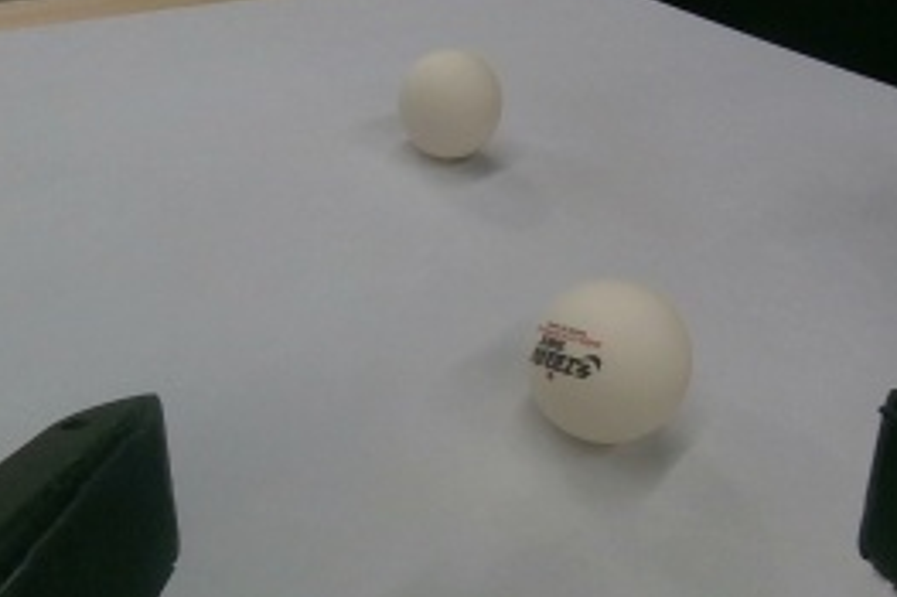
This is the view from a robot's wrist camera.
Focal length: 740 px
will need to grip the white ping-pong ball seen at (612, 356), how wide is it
Just about 3.6 cm.
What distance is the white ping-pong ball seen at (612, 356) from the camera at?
About 16.5 cm from the camera.
